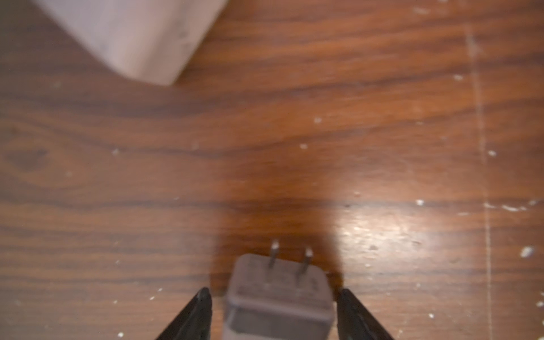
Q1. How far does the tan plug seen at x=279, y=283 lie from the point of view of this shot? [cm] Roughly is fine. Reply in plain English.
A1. Looking through the camera, the tan plug seen at x=279, y=283 is about 8cm away.

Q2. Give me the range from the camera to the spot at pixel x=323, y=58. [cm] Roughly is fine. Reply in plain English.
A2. Along the camera's viewing axis, the spot at pixel x=323, y=58 is 6cm out.

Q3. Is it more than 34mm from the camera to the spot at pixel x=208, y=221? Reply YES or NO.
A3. YES

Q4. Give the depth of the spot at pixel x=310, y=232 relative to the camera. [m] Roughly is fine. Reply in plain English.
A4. The spot at pixel x=310, y=232 lies at roughly 0.08m from the camera.

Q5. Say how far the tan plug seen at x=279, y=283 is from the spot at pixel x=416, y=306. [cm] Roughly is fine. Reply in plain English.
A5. The actual distance between the tan plug seen at x=279, y=283 and the spot at pixel x=416, y=306 is close to 7cm.

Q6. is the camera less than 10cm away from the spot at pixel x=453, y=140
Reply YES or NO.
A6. YES

